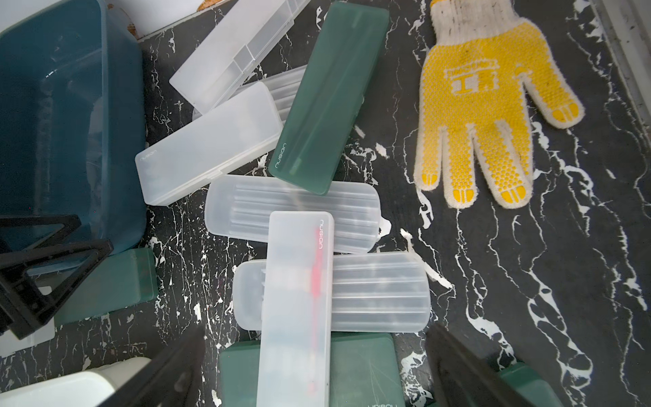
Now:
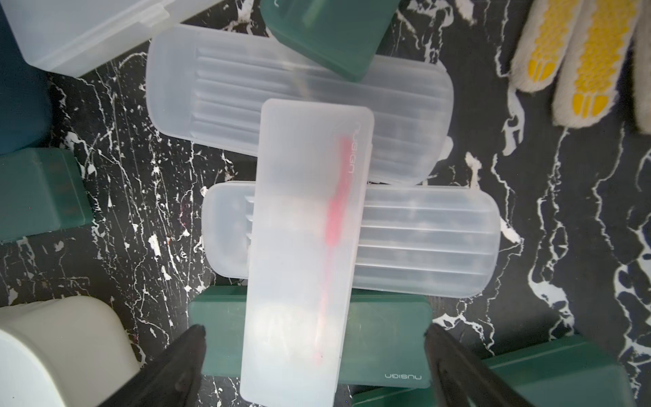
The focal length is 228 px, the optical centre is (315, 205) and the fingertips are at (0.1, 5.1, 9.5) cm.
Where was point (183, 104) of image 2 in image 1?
[225, 215]
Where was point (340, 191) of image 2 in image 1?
[317, 261]
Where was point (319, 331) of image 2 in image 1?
[311, 365]
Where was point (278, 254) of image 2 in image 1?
[281, 307]
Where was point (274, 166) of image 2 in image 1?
[277, 249]
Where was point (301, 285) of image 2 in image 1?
[297, 329]
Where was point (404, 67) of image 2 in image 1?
[349, 186]
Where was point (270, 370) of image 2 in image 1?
[278, 401]
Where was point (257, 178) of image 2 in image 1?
[267, 256]
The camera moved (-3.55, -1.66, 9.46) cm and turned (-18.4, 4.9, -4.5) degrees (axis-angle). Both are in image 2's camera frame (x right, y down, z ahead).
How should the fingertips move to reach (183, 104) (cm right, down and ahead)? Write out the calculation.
In image 1: (225, 215)
Lens distortion: small, but non-square pixels can throw off triangulation
Depth by eye ≈ 17.5 cm
Right of the camera ≈ -10.1 cm
Down from the camera ≈ -7.2 cm
Offset = (right, down, depth) − fingertips = (-10.1, -7.2, 17.5) − (0.1, 5.1, 9.5) = (-10.2, -12.3, 8.0) cm
If I closed now, would that point be between the fingertips? no
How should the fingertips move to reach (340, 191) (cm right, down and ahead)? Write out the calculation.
In image 1: (317, 261)
Lens distortion: small
With the camera's turn undone = (317, 261) rotated by (18.4, -4.9, 4.5) degrees = (296, 186)
Parallax in x = 296 − 340 = -44 px
Pixels from centre = 296 − 315 = -19 px
Depth = (focal length × move right − pixels from centre × move ahead) / parallax = (228 × (-3.55) − (-19) × 9.46) / (-44) = (-809.4 − (-179.74)) / (-44) = -629.66 / (-44) = 14.3 cm
Right of the camera = (x − centre x) × depth / focal length = (340 − 315) × 14.3 / 228 = 1.6 cm
Down from the camera = (y − centre y) × depth / focal length = (191 − 205) × 14.3 / 228 = -0.9 cm
Offset = (right, down, depth) − fingertips = (1.6, -0.9, 14.3) − (0.1, 5.1, 9.5) = (1.5, -6.0, 4.8) cm
If I closed now, would that point be between the fingertips? no
